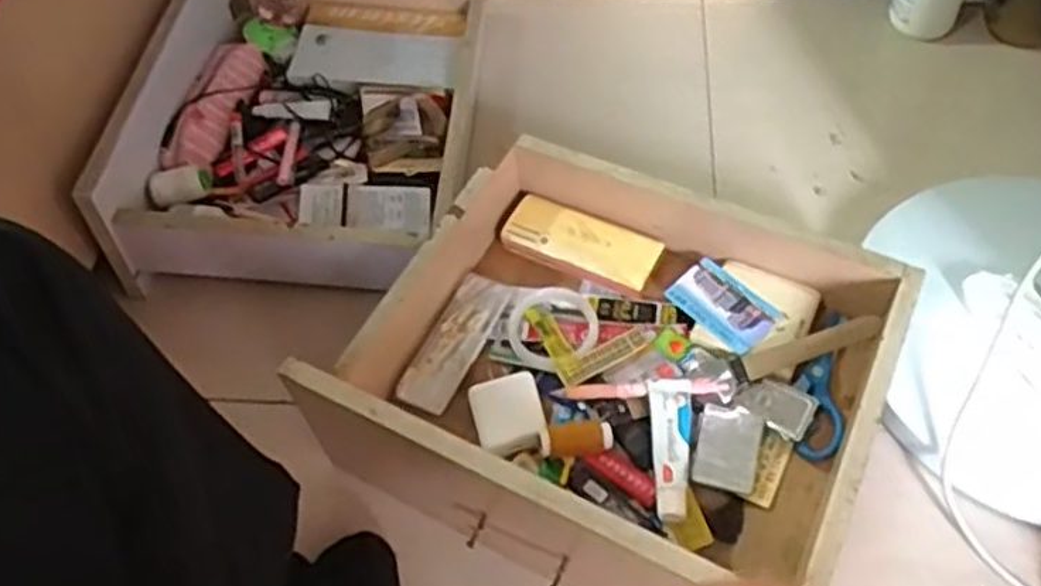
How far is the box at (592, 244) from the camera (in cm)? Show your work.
Edge pixels: (506, 218), (653, 271)
Actual span: about 14.2 cm
Apparent span = sqrt((653 - 506)^2 + (271 - 218)^2) = 156 px
Focal length: about 880 px
Distance from the camera = focal length * actual span / apparent span = 880 * 14.2 / 156 = 80.1 cm
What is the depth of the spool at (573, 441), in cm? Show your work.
Edge pixels: (542, 442), (613, 435)
Actual span: about 5.4 cm
Apparent span = sqrt((613 - 542)^2 + (442 - 435)^2) = 71 px
Distance from the camera = focal length * actual span / apparent span = 880 * 5.4 / 71 = 66.9 cm
